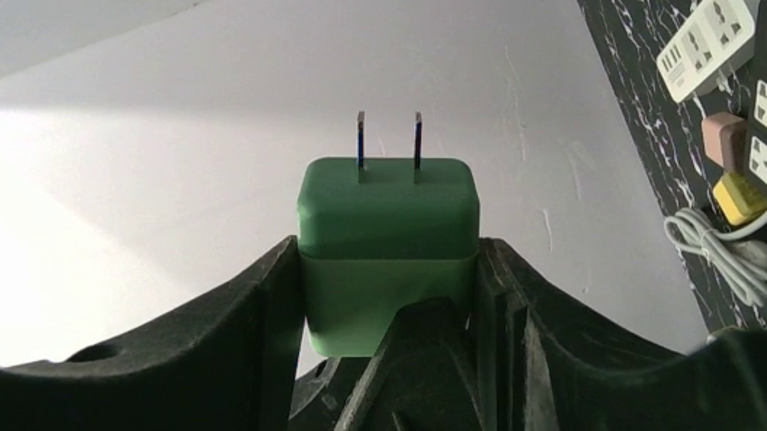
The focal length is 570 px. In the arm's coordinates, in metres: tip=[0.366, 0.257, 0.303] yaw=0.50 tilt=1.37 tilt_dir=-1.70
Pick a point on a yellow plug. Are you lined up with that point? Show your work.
Yellow plug: at (740, 202)
Going straight down, the gripper lands: right of the picture
Error right in the picture ≈ 0.160 m, after correcting for the viewing angle (in raw pixels, the point is left of the landing spot)
Error up in the picture ≈ -0.318 m
Picture right, in the arm's axes = (cos(yaw), sin(yaw)) = (cos(0.50), sin(0.50)) = (0.878, 0.479)
Picture up, in the arm's axes = (-sin(yaw), cos(yaw)) = (-0.479, 0.878)
Move = error right · picture right + error up · picture up = 0.160 · (0.878, 0.479) + (-0.318) · (-0.479, 0.878) = (0.293, -0.203) m
Goal = tip + move = (0.366, 0.257) + (0.293, -0.203) = (0.659, 0.054) m
Length of the move = √(0.293² + (-0.203)²) = 0.356 m
Lined up (within 0.02 m)? 0.356 ≥ 0.02, so no
